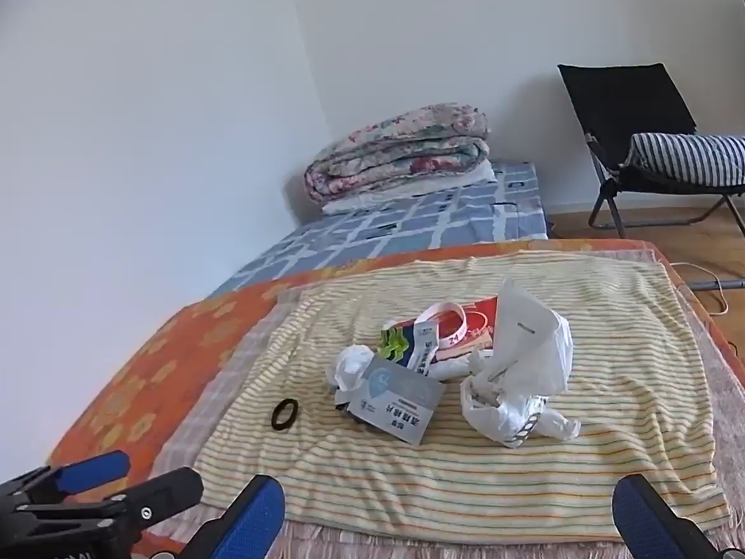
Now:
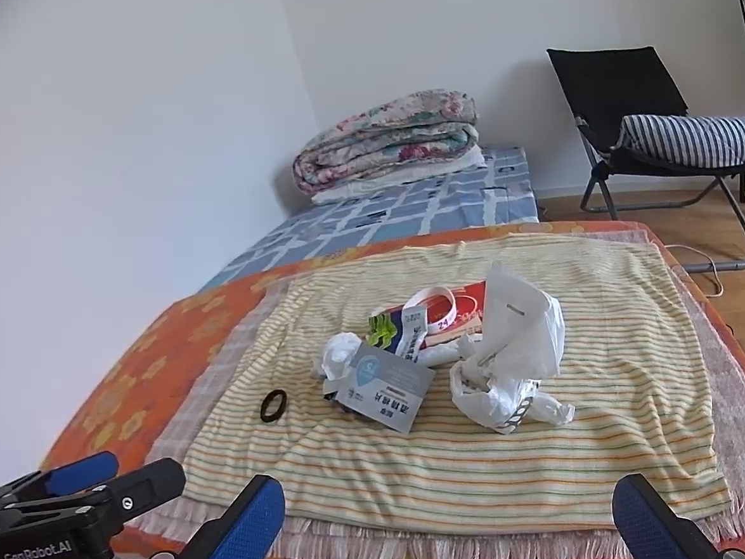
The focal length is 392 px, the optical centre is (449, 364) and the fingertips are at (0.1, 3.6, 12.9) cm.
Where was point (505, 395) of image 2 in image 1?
[514, 410]
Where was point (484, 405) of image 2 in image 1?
[493, 419]
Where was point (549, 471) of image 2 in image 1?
[555, 484]
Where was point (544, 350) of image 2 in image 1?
[552, 367]
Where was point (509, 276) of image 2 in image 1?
[520, 295]
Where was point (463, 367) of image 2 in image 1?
[473, 382]
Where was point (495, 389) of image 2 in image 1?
[504, 405]
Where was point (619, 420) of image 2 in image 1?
[623, 437]
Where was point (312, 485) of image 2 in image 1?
[323, 492]
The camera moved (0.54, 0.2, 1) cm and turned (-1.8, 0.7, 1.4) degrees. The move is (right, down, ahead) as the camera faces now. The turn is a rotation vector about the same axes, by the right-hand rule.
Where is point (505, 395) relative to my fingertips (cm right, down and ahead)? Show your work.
Same point in image 1: (514, 410)
Lens distortion: small
Corrected for the turn = (514, 410) rotated by (1.8, -0.7, -1.4) degrees = (510, 396)
Disparity in x = 510 - 505 = 5 px, too small to triangulate
Depth: about 28.3 cm
Right of the camera = (x - centre x) * depth / focal length = (505 - 449) * 28.3 / 392 = 4.0 cm
Down from the camera = (y - centre y) * depth / focal length = (395 - 364) * 28.3 / 392 = 2.2 cm
Offset = (right, down, depth) - fingertips = (4.0, 2.2, 28.3) - (0.1, 3.6, 12.9) = (3.9, -1.4, 15.4) cm
Would closing now pinch that exact spot? no
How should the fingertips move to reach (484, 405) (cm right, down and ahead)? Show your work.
Same point in image 1: (493, 419)
Lens distortion: small
Corrected for the turn = (493, 419) rotated by (1.8, -0.7, -1.4) degrees = (489, 405)
Disparity in x = 489 - 484 = 5 px, too small to triangulate
Depth: about 27.9 cm
Right of the camera = (x - centre x) * depth / focal length = (484 - 449) * 27.9 / 392 = 2.5 cm
Down from the camera = (y - centre y) * depth / focal length = (405 - 364) * 27.9 / 392 = 2.9 cm
Offset = (right, down, depth) - fingertips = (2.5, 2.9, 27.9) - (0.1, 3.6, 12.9) = (2.4, -0.7, 15.0) cm
Would closing now pinch that exact spot? no
